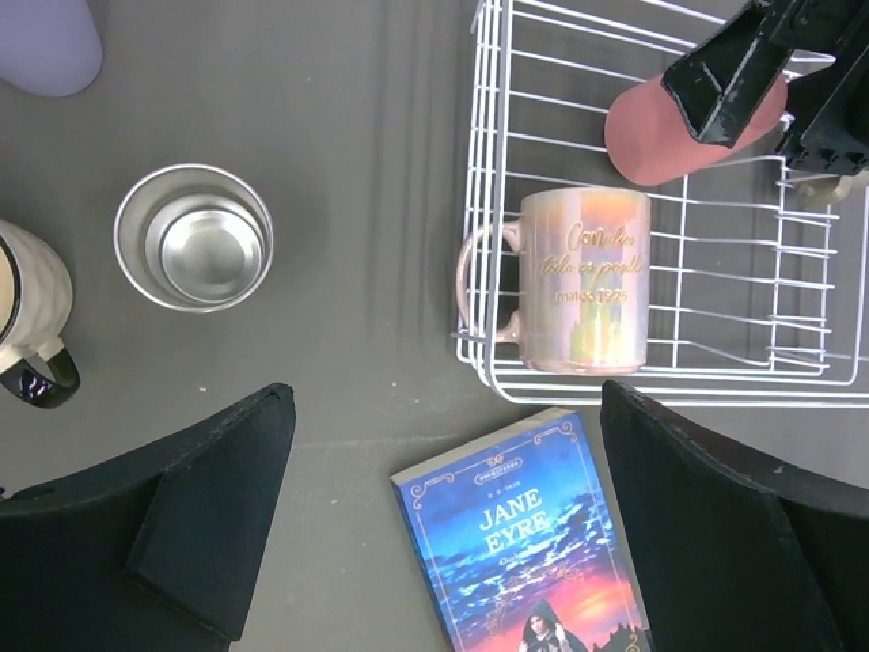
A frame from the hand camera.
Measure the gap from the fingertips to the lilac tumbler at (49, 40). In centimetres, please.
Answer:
27.8
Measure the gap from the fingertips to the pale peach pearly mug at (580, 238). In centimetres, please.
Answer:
20.7
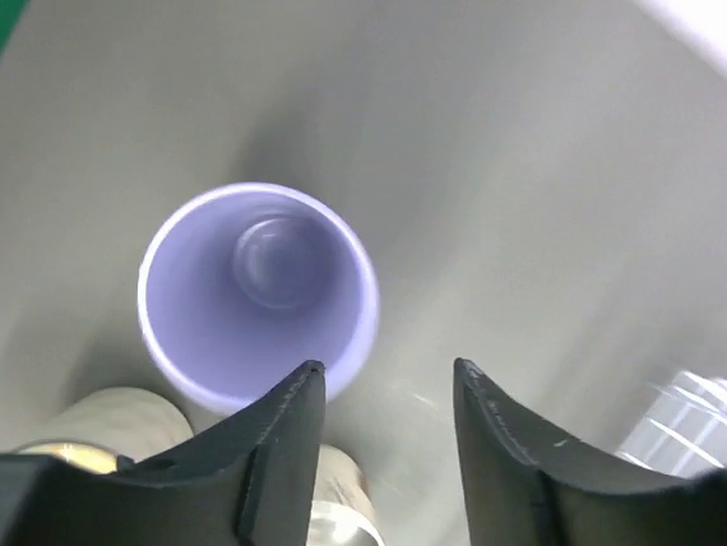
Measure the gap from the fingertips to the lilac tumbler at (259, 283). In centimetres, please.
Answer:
19.1
